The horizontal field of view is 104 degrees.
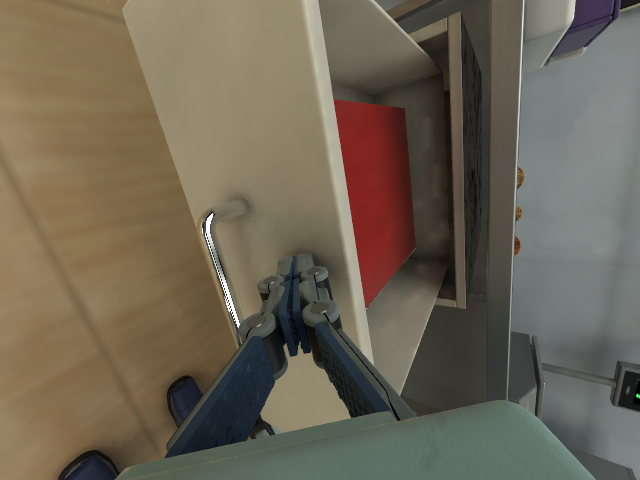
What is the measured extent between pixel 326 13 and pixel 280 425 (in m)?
0.447

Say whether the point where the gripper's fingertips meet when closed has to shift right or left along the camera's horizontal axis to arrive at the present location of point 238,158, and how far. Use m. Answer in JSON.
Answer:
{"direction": "left", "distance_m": 0.046}

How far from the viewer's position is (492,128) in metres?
0.344

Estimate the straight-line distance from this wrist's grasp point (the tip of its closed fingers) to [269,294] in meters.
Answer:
0.035

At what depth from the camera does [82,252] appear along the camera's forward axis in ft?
2.004

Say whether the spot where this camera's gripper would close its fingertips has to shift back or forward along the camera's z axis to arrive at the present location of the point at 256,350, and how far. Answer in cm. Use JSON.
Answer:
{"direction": "back", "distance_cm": 7.3}

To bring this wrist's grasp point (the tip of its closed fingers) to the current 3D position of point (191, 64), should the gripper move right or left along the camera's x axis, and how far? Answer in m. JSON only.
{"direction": "left", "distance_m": 0.078}

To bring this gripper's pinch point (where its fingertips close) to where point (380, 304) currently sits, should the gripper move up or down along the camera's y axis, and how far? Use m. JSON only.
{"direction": "down", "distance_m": 0.102}

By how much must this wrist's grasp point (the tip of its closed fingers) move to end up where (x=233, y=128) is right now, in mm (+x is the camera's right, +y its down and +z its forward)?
(-47, -108, 11)

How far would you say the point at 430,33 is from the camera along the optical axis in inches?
15.14

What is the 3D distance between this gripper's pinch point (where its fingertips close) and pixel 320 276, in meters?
0.033

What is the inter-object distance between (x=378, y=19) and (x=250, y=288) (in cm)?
30.2

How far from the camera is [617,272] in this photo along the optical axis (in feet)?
2.809

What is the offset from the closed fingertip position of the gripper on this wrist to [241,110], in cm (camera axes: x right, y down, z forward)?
(-3.8, -11.5, 0.1)

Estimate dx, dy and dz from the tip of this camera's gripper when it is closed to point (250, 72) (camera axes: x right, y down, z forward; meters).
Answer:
(-0.028, -0.131, -0.013)

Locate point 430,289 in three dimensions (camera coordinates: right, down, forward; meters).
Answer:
(0.231, 0.103, 0.521)

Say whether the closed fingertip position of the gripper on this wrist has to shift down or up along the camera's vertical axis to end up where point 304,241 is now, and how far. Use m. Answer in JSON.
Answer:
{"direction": "up", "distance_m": 0.027}

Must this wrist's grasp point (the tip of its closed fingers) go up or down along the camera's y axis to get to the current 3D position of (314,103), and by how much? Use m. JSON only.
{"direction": "up", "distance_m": 0.103}

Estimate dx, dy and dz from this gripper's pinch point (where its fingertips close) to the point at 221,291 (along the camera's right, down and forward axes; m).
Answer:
(-0.057, 0.010, 0.015)

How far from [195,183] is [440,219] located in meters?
0.555
